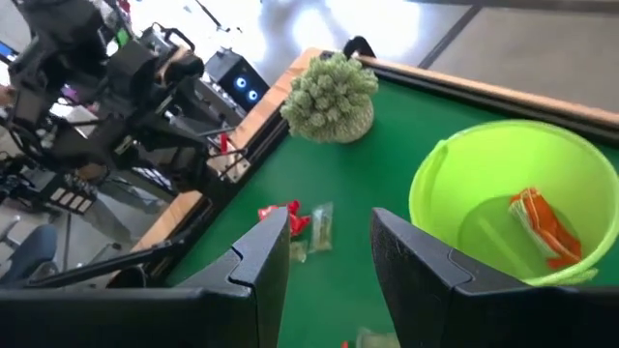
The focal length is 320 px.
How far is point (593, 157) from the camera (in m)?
0.231
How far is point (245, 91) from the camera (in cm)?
208.9
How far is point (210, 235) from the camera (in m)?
0.639
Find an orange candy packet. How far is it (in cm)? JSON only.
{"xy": [557, 243], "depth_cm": 29.1}
